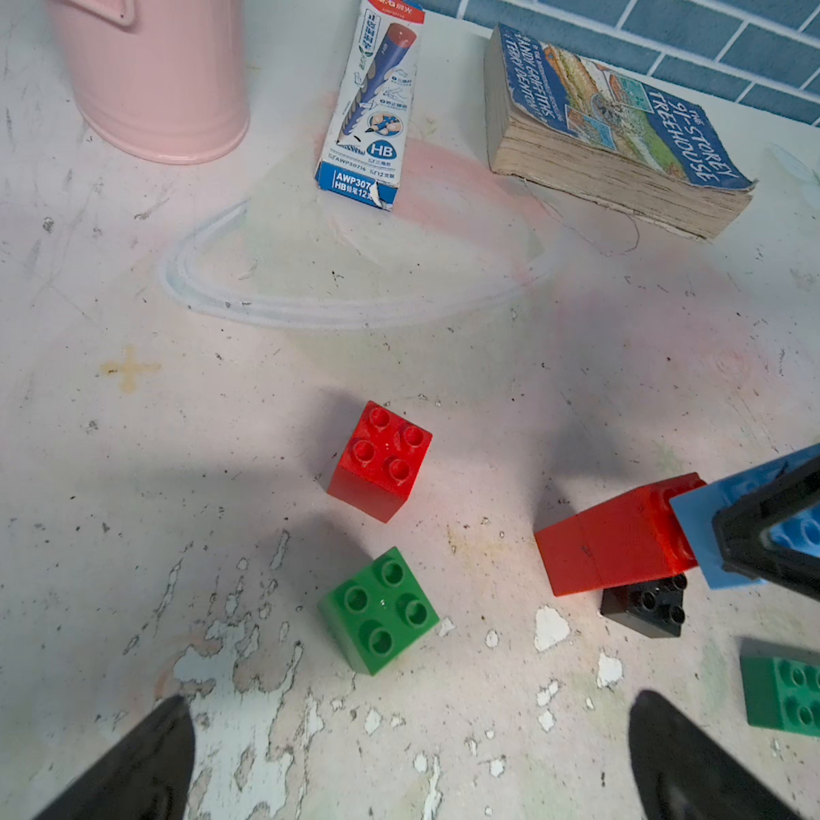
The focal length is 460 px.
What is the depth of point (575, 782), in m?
0.204
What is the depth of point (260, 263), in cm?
25.4
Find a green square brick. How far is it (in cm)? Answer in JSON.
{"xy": [378, 610], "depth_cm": 17.0}
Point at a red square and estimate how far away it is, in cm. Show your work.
Position in the image: (378, 468)
Edges: (346, 446), (415, 480)
Apparent size = sqrt((415 - 346)^2 + (480 - 446)^2) = 77 px
Actual size: about 3.1 cm
Distance = focal length * actual size / apparent size = 460 * 3.1 / 77 = 18.5 cm
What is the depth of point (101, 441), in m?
0.202
